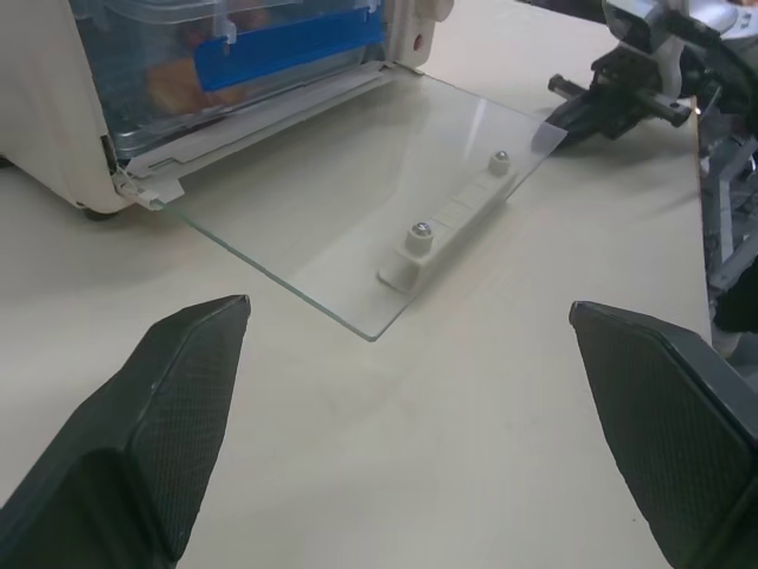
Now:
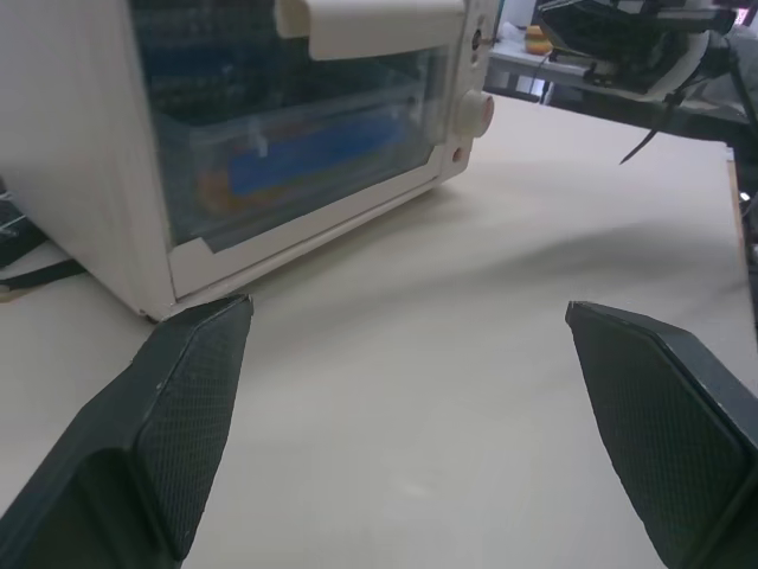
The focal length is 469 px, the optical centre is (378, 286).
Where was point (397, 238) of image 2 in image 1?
[355, 134]
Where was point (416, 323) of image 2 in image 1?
[376, 217]
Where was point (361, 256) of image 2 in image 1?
[318, 152]
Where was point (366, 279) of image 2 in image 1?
[324, 174]
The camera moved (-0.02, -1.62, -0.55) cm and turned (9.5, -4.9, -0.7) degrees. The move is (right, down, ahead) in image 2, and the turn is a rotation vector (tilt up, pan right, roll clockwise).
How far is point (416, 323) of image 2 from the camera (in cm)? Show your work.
Match in image 1: (376, 217)
Lens distortion: small
Corrected for the turn = (376, 217) rotated by (-9.5, 4.9, 0.7) degrees = (416, 295)
Shift in y = 295 - 323 = -28 px
Pixels from centre = 295 - 286 = 9 px
Depth = (focal length · move down - pixels from centre · move ahead) / shift = (469 · (-1.62) - 9 · (-0.55)) / (-28) = (-759.78 - (-4.95)) / (-28) = -754.83 / (-28) = 27.0 cm
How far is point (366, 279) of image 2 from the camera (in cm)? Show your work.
Match in image 1: (324, 174)
Lens distortion: small
Corrected for the turn = (324, 174) rotated by (-9.5, 4.9, 0.7) degrees = (366, 254)
Shift in y = 254 - 279 = -25 px
Pixels from centre = 254 - 286 = -32 px
Depth = (focal length · move down - pixels from centre · move ahead) / shift = (469 · (-1.62) - (-32) · (-0.55)) / (-25) = (-759.78 - 17.6) / (-25) = -777.38 / (-25) = 31.1 cm
